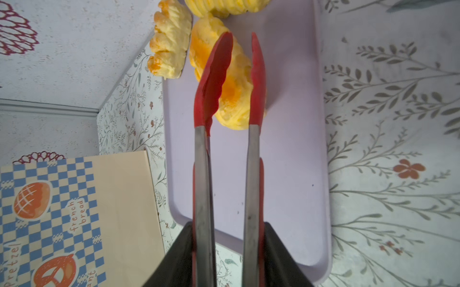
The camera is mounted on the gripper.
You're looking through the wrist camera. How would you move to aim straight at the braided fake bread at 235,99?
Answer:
Jog 0.3 inches to the right and 1.9 inches up.
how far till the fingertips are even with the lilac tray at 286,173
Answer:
Looks like 3.0 inches.
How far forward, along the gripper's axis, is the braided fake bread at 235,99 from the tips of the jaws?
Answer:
About 3.9 inches.
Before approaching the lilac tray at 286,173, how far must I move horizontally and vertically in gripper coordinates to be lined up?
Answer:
In the gripper frame, pointing the fingers straight at the lilac tray at 286,173 calls for a shift of 2.5 inches to the right and 0.8 inches down.
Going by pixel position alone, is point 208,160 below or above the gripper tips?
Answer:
In the photo, point 208,160 is above the gripper tips.
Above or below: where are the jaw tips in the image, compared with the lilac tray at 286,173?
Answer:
The jaw tips appear below the lilac tray at 286,173 in the image.
